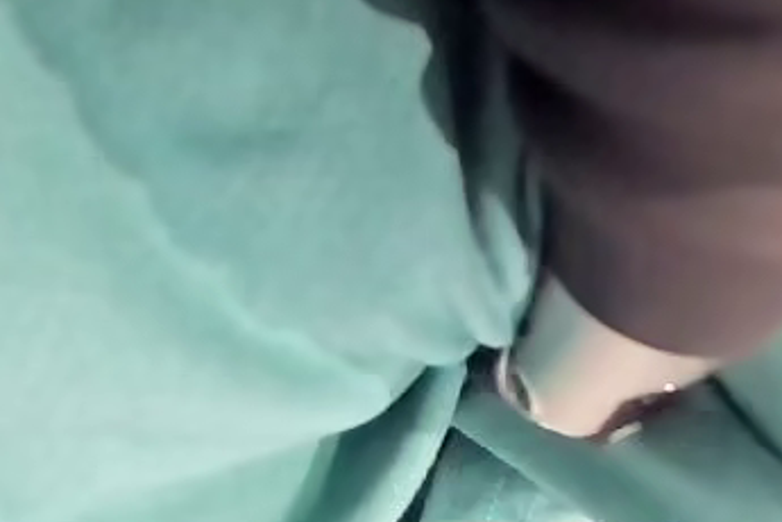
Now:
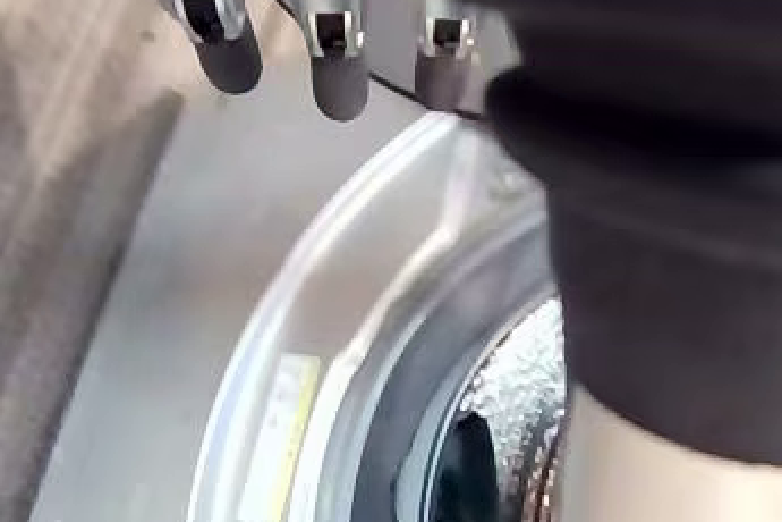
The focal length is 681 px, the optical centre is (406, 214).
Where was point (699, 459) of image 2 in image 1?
on the gripper
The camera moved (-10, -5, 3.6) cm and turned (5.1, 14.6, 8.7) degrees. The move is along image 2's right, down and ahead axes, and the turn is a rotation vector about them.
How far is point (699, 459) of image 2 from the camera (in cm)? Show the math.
Same point in image 1: it moves with the camera, so can't triangulate
Depth: about 5.6 cm
